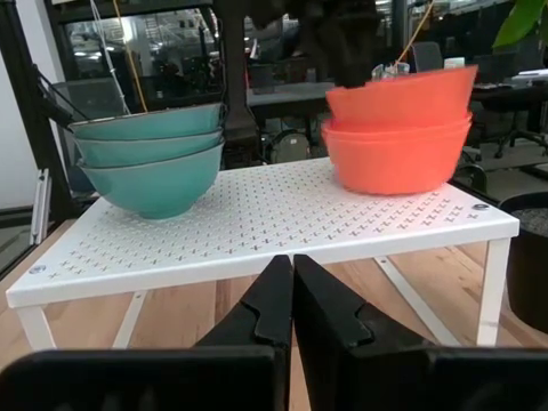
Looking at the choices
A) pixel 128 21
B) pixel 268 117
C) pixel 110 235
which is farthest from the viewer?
pixel 128 21

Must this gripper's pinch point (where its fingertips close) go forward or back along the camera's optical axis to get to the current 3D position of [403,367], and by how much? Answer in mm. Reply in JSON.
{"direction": "back", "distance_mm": 68}

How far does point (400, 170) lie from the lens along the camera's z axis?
291 mm

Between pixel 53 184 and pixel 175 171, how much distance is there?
0.584m

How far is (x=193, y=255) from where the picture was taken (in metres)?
0.241

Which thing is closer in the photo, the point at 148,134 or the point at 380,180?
the point at 148,134

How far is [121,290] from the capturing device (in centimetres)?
22.4

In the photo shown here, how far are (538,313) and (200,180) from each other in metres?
0.315

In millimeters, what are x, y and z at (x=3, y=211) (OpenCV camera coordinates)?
(-594, 14, 777)

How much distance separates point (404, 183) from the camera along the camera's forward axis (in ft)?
0.976

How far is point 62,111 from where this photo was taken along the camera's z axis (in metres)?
0.675

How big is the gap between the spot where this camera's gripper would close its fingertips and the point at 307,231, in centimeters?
15.2

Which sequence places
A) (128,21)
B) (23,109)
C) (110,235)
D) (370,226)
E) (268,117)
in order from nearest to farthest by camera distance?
(370,226) → (110,235) → (23,109) → (268,117) → (128,21)

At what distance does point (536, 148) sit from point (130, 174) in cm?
433.7

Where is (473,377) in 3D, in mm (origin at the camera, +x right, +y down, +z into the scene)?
(19, 16, 36)

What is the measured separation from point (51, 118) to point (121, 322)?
18.36 inches

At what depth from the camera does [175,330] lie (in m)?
0.389

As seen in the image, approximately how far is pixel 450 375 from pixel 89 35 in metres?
4.621

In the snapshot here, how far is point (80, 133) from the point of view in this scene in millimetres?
262

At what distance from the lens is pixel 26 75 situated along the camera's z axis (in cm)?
62.5

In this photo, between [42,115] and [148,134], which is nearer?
[148,134]

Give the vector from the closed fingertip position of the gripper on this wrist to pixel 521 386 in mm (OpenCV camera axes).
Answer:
(19, -1, -73)

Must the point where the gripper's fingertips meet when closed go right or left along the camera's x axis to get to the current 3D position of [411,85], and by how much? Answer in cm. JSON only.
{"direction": "right", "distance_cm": 9.0}

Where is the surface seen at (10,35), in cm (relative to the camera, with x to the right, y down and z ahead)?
(-44.2, -28.5, 59.4)

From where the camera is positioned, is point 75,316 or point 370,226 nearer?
point 370,226

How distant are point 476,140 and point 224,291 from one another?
3.951 metres

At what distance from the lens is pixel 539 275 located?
31.6 centimetres
